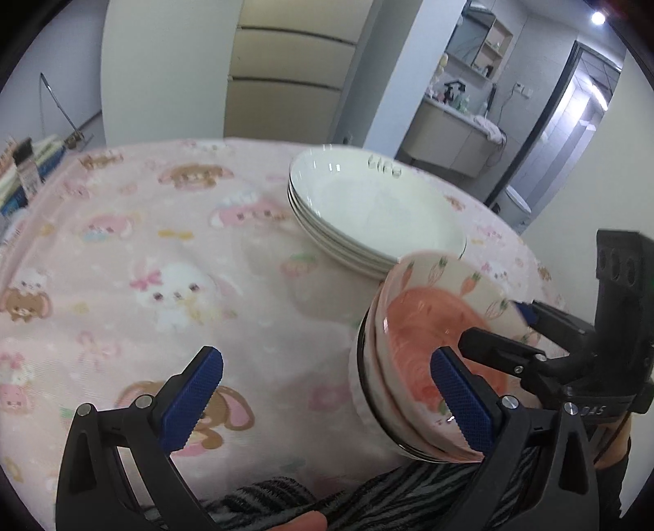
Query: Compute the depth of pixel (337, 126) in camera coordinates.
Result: 62.3 in
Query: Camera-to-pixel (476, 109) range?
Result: 59.5 in
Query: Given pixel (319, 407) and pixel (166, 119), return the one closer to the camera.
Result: pixel (319, 407)
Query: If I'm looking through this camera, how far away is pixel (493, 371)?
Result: 5.5 in
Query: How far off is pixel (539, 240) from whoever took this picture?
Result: 19.0 in
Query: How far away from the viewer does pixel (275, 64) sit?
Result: 29.9 in
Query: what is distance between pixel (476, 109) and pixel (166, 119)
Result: 93.4 in
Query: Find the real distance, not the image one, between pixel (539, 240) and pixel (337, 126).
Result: 61.2 in
